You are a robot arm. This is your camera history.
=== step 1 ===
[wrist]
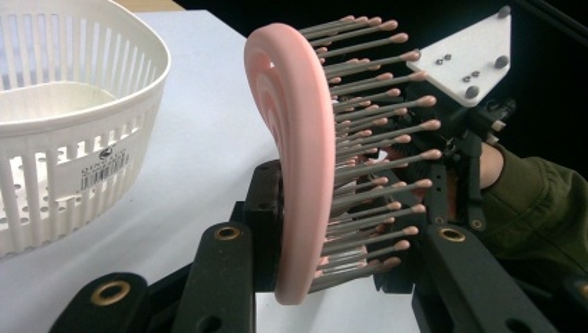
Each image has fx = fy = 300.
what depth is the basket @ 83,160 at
148 millimetres
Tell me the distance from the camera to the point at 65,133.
129 millimetres
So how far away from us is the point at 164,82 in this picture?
180 millimetres
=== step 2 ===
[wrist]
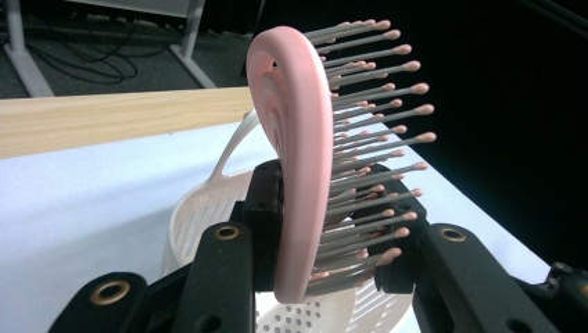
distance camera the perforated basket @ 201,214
161 millimetres
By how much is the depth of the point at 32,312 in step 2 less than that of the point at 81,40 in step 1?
50 millimetres
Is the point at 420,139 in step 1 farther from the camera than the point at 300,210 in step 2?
yes
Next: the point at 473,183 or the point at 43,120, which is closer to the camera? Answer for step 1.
the point at 43,120
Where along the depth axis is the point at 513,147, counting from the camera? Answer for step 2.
1065 millimetres
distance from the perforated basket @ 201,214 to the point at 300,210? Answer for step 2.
111 millimetres
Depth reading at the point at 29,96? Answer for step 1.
216 millimetres
